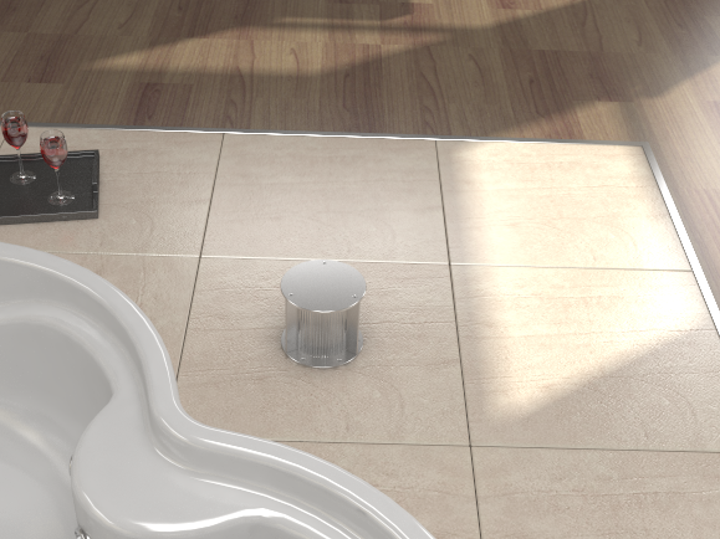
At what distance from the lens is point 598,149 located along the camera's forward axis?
260 cm

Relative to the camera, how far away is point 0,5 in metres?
3.12

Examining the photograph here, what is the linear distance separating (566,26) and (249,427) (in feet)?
5.92

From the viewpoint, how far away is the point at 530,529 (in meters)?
1.68

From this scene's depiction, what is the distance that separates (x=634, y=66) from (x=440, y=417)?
148 cm

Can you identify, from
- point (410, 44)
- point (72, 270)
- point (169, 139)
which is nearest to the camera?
point (72, 270)

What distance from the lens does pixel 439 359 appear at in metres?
1.98

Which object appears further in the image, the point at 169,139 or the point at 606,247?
the point at 169,139

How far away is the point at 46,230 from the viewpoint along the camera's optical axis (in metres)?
2.25

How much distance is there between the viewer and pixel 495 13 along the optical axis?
321 cm

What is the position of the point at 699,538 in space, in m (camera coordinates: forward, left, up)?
(1.68, -0.51, -0.41)

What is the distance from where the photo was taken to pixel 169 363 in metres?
1.92

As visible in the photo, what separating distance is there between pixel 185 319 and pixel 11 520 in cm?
54

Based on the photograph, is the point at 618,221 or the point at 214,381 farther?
the point at 618,221

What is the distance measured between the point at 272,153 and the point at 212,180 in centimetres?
18

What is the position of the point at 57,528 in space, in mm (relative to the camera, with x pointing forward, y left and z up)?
(2136, 585, -502)

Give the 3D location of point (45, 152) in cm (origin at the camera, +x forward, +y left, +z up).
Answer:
(223, 64, 24)

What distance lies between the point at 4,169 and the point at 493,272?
1.09m

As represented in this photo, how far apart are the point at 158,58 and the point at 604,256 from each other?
132 cm

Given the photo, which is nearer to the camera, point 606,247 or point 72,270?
point 72,270

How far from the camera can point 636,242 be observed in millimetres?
2298

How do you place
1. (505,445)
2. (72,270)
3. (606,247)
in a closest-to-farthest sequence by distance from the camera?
(505,445) → (72,270) → (606,247)

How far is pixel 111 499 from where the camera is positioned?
5.75 feet
